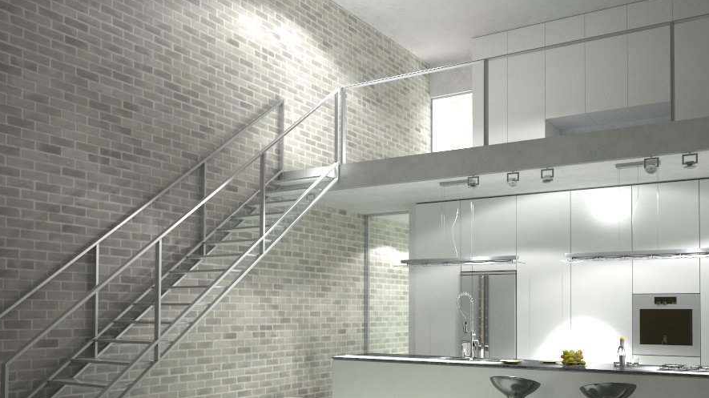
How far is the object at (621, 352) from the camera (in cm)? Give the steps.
Opposite edges: (620, 337), (623, 368)
Actual size ≈ 31.2 cm
Size in the image = √((623 - 620)² + (368 - 337)²) = 31 px
Focal length ≈ 710 px
Distance from the camera = focal length × actual size / size in the image = 710 × 31.2 / 31 = 714.6 cm
